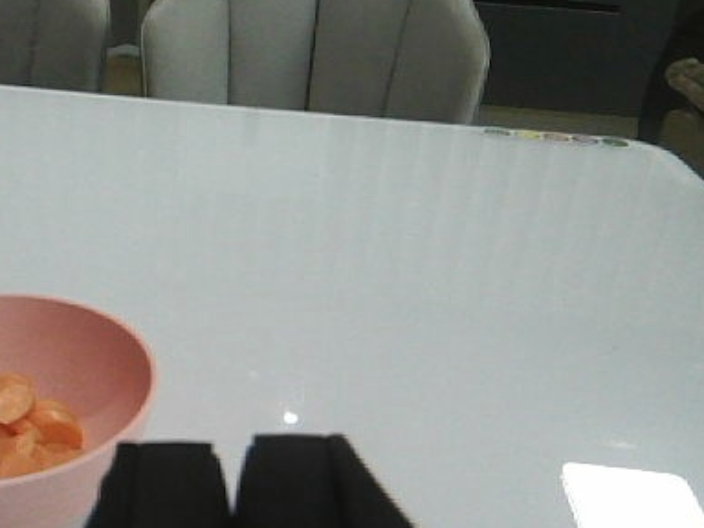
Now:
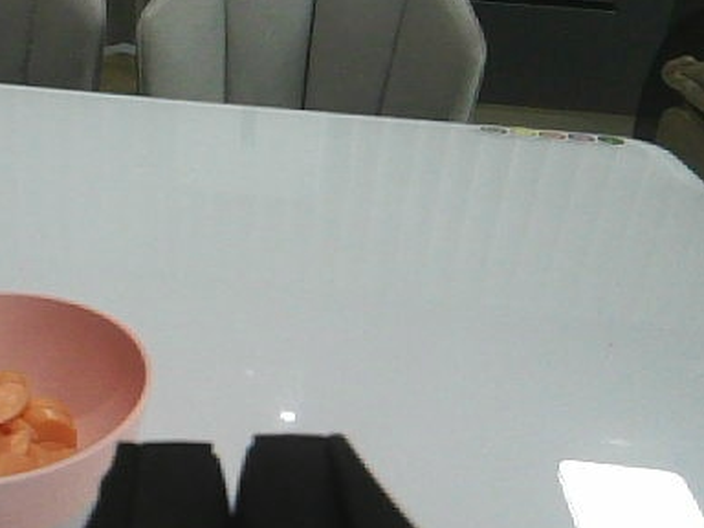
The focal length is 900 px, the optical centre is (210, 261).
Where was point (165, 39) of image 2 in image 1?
[169, 41]
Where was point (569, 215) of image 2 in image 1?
[572, 217]
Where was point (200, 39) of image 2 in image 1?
[203, 41]
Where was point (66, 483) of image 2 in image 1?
[71, 484]
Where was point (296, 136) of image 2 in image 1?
[299, 138]
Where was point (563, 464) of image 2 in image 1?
[566, 466]
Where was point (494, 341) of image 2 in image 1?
[497, 344]
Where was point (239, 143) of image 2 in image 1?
[242, 145]
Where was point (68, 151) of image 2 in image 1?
[72, 152]
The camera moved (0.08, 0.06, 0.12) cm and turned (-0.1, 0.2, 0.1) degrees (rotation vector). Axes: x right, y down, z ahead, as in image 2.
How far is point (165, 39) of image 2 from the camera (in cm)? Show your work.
Same point in image 1: (169, 41)
Lens distortion: small
With the camera's turn undone = (169, 41) rotated by (0.1, -0.2, -0.1) degrees = (165, 39)
Disparity in x = 165 - 165 = 0 px, too small to triangulate
Depth by eye ≈ 124.8 cm
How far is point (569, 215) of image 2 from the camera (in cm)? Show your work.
Same point in image 1: (572, 217)
Lens distortion: small
With the camera's turn undone = (572, 217) rotated by (0.1, -0.2, -0.1) degrees = (568, 215)
Disparity in x = 568 - 569 = -1 px, too small to triangulate
Depth by eye ≈ 71.1 cm
